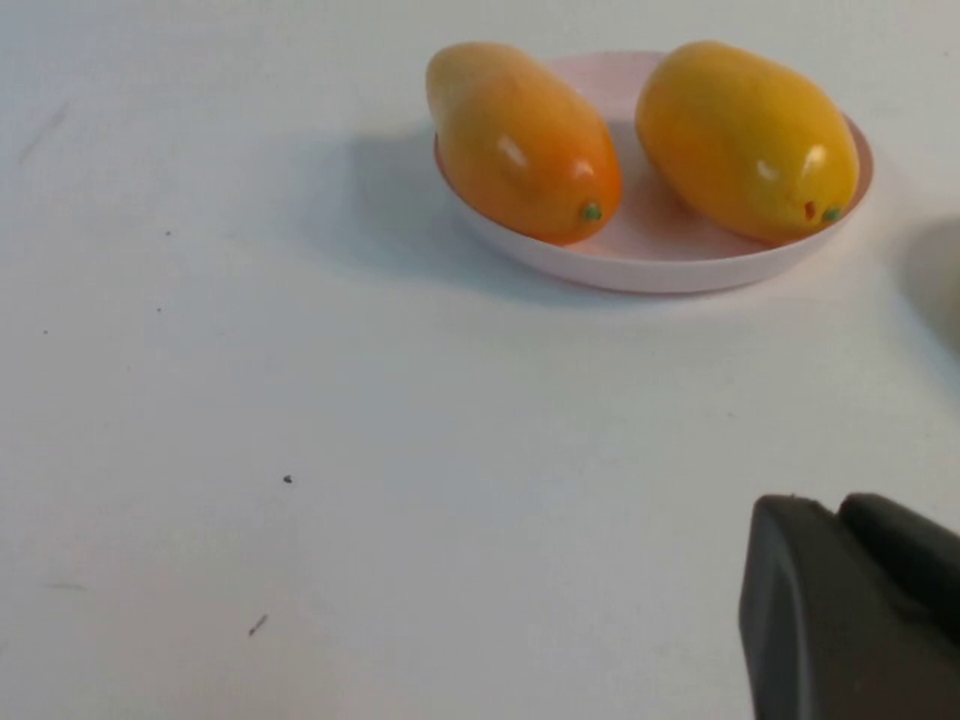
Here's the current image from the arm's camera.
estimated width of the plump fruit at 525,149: 6.1 cm
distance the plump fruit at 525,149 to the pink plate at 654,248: 7.4 cm
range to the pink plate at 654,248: 36.9 cm
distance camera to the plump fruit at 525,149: 33.0 cm
